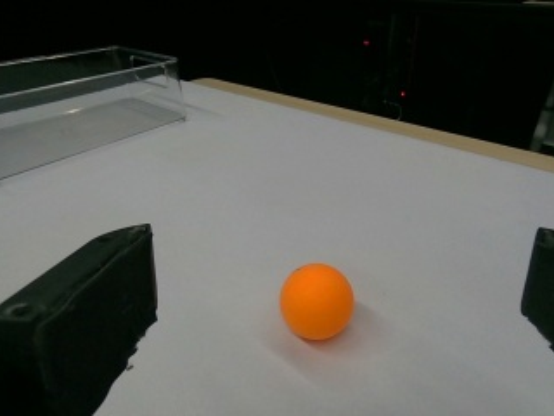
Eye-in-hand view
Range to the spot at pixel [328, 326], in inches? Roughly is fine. 7
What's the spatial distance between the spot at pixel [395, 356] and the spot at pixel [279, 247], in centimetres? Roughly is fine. 11
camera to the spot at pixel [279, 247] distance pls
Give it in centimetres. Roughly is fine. 27
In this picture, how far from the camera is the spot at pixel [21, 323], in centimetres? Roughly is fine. 6
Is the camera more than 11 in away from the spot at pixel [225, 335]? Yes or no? No.
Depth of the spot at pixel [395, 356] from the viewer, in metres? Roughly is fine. 0.19
